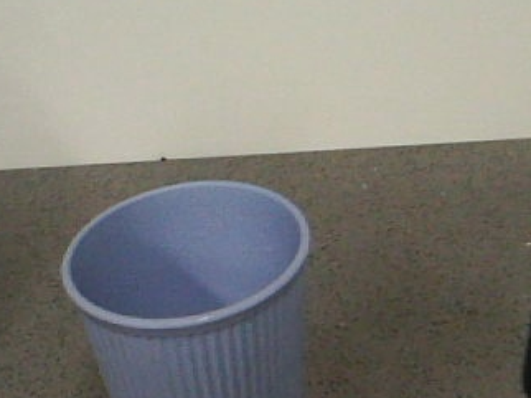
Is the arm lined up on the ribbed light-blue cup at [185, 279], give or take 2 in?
no
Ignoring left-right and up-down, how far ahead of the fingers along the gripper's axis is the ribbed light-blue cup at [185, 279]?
0.170 m
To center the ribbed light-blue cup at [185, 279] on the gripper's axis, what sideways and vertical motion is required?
left 0.022 m; down 0.094 m
